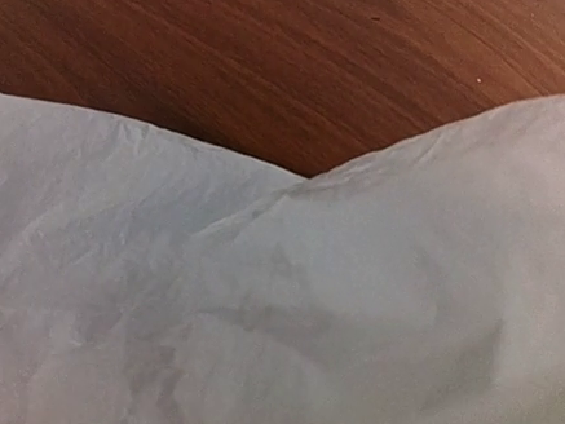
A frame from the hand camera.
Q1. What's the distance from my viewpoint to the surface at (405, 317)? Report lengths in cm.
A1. The depth is 16.5 centimetres.

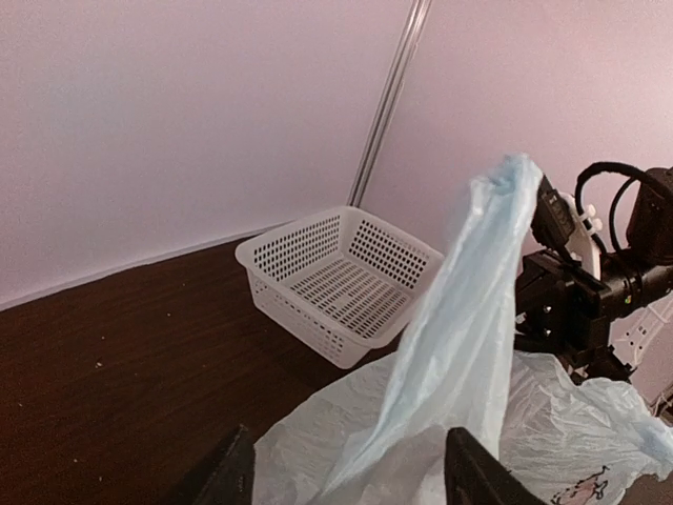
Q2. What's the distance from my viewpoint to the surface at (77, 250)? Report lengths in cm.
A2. The depth is 46.8 centimetres.

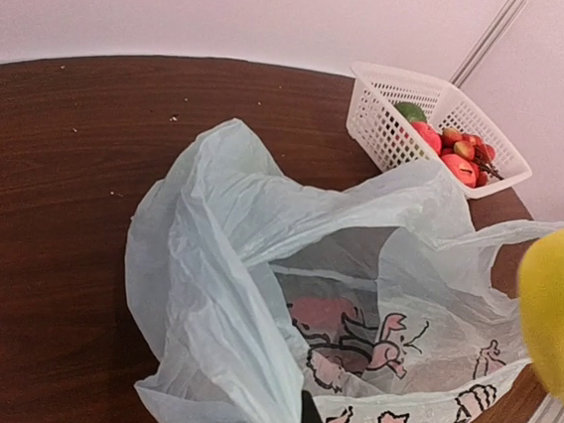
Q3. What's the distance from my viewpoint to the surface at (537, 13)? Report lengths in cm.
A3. The depth is 58.0 centimetres.

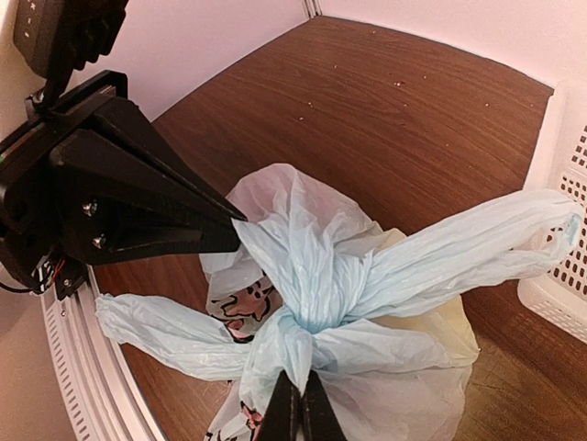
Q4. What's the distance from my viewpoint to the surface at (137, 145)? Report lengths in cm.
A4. The depth is 10.5 centimetres.

